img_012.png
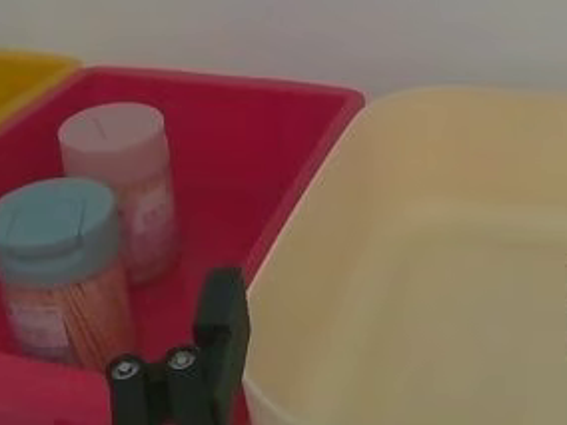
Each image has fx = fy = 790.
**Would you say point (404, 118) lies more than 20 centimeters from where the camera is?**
yes

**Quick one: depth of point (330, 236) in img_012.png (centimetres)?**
From the lens, point (330, 236) in img_012.png is about 37.0 centimeters away.

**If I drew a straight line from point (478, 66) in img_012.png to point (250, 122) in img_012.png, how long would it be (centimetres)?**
The Euclidean distance from point (478, 66) in img_012.png to point (250, 122) in img_012.png measures 16.8 centimeters.

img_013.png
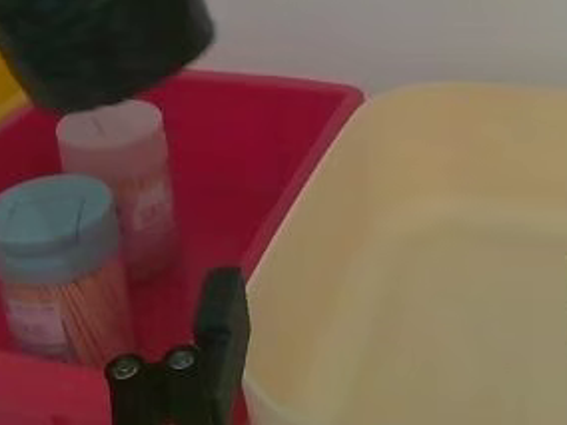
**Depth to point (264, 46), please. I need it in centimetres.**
Point (264, 46) appears at a camera distance of 56.5 centimeters.

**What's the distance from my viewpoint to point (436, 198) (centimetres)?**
Seen from the camera, point (436, 198) lies at a depth of 44.8 centimeters.

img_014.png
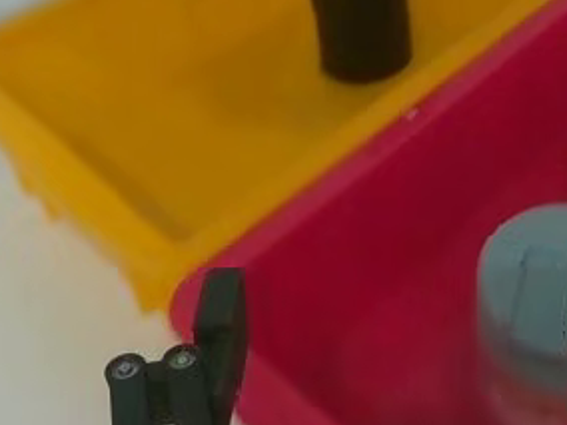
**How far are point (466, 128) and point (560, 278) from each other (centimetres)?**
Measured in 3D, the distance from point (466, 128) to point (560, 278) is 10.0 centimeters.

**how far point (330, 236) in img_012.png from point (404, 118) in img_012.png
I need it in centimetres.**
A string stretched from point (330, 236) in img_012.png to point (404, 118) in img_012.png would measure 9.3 centimeters.

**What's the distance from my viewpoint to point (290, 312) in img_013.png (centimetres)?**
The range from the camera to point (290, 312) in img_013.png is 32.7 centimeters.

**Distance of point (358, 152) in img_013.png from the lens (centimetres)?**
In camera coordinates, point (358, 152) in img_013.png has a depth of 40.1 centimeters.

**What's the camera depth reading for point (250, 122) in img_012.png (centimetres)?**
The scene depth at point (250, 122) in img_012.png is 46.6 centimeters.

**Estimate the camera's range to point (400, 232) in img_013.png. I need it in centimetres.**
Point (400, 232) in img_013.png sits 43.8 centimeters from the camera.

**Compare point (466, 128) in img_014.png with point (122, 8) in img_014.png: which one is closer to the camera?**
Measured from the camera, the closer of point (466, 128) in img_014.png and point (122, 8) in img_014.png is point (466, 128) in img_014.png.

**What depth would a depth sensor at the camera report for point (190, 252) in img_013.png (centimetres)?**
Point (190, 252) in img_013.png appears at a camera distance of 43.9 centimeters.

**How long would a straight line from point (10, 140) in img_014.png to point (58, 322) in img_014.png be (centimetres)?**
The straight-line distance between point (10, 140) in img_014.png and point (58, 322) in img_014.png is 7.6 centimeters.

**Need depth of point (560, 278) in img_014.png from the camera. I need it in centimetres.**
The estimated depth of point (560, 278) in img_014.png from the camera is 20.1 centimeters.

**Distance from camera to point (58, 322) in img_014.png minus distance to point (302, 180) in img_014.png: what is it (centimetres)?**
From the viewpoint, point (58, 322) in img_014.png is farther than point (302, 180) in img_014.png by approximately 6.9 centimeters.

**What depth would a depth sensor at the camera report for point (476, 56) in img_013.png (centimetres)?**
From where the picture was taken, point (476, 56) in img_013.png is about 51.8 centimeters away.

